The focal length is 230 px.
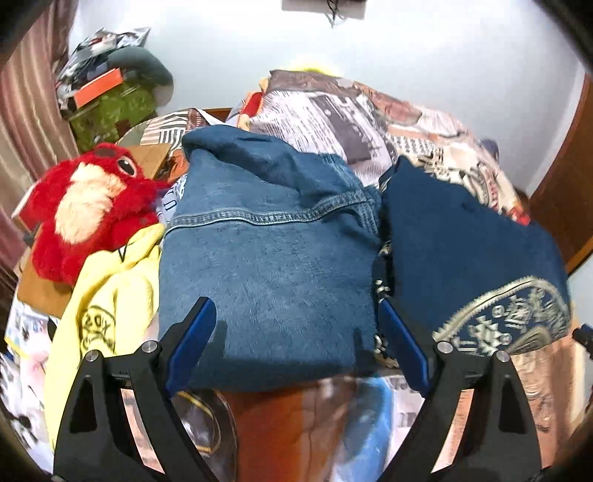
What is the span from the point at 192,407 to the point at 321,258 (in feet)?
0.646

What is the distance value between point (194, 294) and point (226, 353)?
0.158 ft

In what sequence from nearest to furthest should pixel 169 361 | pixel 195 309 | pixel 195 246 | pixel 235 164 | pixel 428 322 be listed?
pixel 169 361 < pixel 195 309 < pixel 428 322 < pixel 195 246 < pixel 235 164

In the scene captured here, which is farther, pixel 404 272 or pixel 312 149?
pixel 312 149

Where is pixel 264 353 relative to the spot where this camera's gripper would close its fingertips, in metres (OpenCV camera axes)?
(-0.021, 0.041, 0.006)

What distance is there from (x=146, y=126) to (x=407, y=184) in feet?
2.979

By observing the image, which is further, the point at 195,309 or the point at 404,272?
the point at 404,272

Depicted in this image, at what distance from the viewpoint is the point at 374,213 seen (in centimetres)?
19.9

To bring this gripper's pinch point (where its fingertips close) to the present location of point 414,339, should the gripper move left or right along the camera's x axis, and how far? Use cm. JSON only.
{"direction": "right", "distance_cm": 4.5}

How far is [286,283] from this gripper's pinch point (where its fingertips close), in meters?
0.042

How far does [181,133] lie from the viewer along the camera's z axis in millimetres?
638

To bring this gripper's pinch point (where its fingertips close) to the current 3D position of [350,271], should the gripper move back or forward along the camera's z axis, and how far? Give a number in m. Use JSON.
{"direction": "forward", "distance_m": 0.049}

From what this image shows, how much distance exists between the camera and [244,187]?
0.218 m

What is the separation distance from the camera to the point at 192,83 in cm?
102.6

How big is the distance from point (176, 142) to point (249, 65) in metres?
0.727

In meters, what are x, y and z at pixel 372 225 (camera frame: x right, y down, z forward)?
(0.068, -0.012, 0.195)

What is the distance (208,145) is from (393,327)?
24.4 cm

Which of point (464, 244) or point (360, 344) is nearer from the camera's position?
point (360, 344)

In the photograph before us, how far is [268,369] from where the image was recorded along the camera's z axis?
0.134m

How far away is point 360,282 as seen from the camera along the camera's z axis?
173 millimetres

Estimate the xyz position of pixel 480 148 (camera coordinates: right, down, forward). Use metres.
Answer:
(0.530, -0.261, 0.454)

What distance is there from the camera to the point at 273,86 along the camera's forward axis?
0.377 metres

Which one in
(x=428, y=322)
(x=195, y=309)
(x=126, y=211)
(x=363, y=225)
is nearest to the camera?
(x=195, y=309)

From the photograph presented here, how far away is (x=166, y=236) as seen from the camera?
0.173m

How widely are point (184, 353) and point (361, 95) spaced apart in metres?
0.581

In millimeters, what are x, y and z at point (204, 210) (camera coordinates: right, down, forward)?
(-82, -25, 188)

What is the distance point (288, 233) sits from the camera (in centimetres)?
20.6
